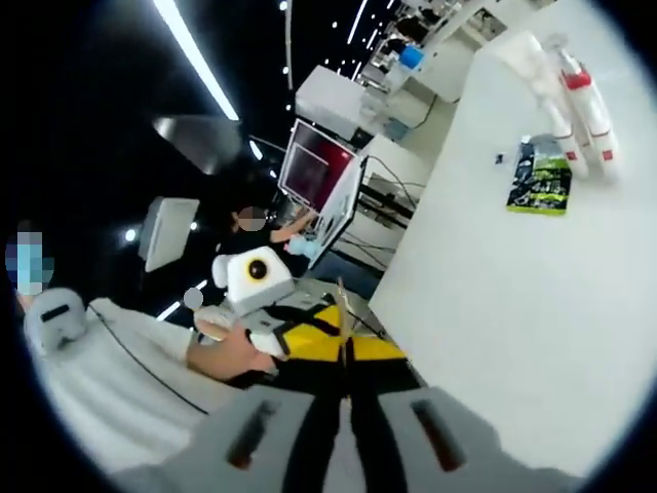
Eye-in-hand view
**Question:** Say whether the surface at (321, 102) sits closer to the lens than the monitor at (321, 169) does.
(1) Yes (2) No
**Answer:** (2) No

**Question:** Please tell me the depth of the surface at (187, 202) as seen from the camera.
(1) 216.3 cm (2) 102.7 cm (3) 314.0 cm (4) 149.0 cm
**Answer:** (1) 216.3 cm

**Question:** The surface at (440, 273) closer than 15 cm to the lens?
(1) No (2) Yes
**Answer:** (1) No

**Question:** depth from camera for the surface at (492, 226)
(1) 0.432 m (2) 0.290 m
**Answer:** (2) 0.290 m

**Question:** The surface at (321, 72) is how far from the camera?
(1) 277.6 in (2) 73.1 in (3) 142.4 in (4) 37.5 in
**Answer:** (3) 142.4 in

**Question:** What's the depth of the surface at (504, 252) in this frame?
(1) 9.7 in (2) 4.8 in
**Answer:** (1) 9.7 in

